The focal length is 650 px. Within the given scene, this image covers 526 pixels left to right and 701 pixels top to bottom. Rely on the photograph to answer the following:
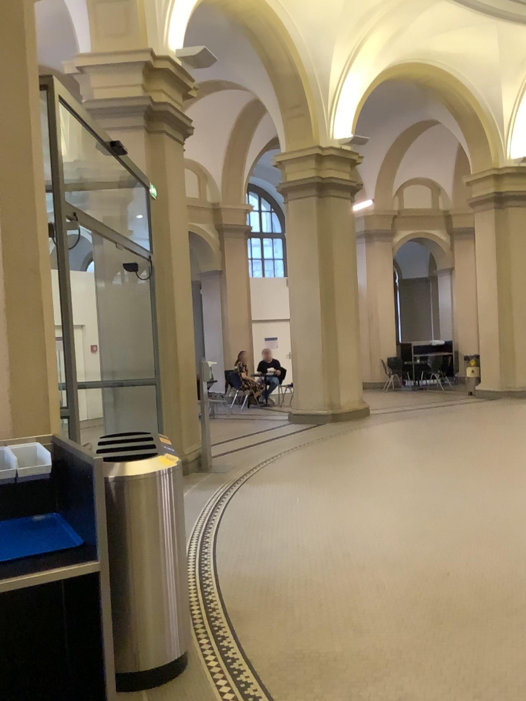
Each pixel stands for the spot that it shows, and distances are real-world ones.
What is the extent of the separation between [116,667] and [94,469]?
123 centimetres

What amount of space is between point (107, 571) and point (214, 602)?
5.61 feet

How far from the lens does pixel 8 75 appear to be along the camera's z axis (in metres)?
2.98

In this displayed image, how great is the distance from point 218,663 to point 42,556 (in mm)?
1325

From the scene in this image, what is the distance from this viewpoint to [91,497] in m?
2.22

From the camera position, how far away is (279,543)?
4.73 meters

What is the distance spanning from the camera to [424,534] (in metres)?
4.76

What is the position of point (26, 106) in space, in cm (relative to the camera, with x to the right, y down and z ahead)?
(-111, -114, 307)

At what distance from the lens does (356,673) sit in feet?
9.64

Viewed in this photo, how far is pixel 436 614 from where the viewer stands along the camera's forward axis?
11.4ft

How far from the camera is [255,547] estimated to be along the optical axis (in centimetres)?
468

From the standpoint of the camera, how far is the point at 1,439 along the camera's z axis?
9.38 feet

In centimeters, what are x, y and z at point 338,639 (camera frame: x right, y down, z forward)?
(38, 145, 326)

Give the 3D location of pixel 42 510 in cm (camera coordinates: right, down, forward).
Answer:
(-93, 67, 275)

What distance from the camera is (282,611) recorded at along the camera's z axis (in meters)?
3.62

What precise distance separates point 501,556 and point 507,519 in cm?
74
